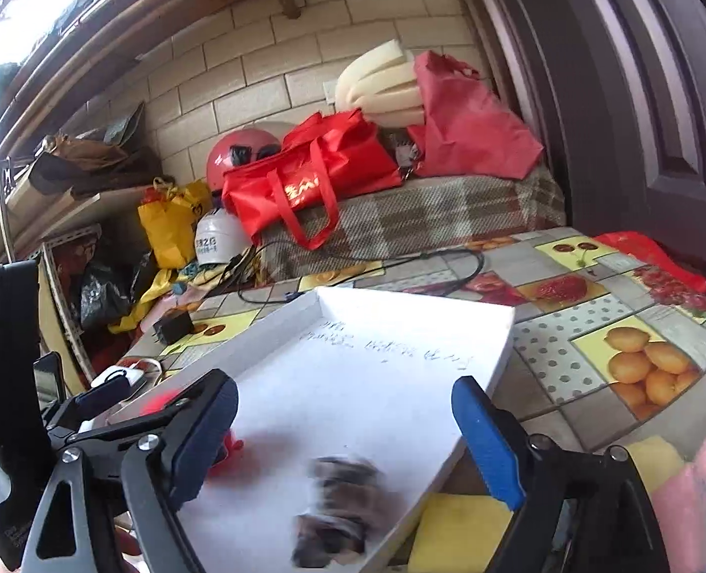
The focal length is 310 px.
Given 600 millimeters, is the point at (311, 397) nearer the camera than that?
yes
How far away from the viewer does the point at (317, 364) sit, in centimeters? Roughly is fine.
roughly 30 centimeters
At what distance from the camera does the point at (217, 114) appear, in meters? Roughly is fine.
roughly 0.88 meters
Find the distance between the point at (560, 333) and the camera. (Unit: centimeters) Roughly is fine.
roughly 25 centimeters
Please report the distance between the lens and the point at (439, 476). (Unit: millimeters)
roughly 123 millimeters
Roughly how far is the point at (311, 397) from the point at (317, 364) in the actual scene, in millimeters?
roughly 51 millimeters
